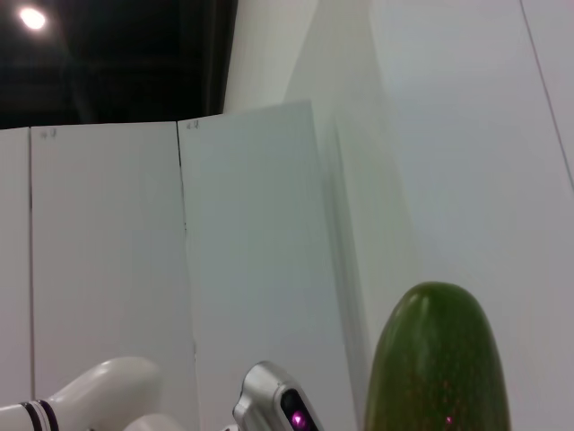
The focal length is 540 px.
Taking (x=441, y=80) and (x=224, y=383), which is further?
(x=224, y=383)

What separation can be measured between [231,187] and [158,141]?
0.244m

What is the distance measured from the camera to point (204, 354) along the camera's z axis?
132.1cm

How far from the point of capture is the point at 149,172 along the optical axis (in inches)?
55.18

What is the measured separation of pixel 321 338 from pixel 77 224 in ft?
2.288

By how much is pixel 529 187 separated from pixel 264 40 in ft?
4.059

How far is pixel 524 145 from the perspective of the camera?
57.7cm

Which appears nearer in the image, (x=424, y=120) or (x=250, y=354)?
(x=424, y=120)

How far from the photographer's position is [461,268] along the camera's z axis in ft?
2.343

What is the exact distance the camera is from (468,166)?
0.677 metres

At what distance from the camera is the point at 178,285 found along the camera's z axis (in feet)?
4.462

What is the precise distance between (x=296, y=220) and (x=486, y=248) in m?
0.651

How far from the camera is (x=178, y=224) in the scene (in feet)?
4.507

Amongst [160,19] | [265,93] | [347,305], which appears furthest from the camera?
[160,19]

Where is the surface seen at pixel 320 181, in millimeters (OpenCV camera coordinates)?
(64, -82, 1256)

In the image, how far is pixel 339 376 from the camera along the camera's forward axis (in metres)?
1.193

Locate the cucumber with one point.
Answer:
[439,360]

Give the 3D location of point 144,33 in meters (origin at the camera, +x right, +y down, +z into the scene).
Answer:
(-0.954, -1.182, 3.526)
